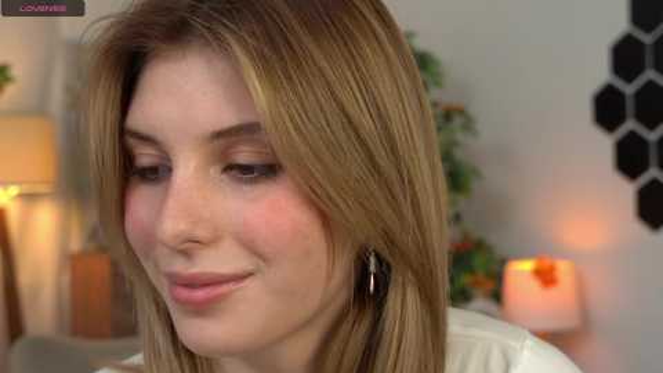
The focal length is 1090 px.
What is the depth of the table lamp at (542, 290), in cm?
331.2
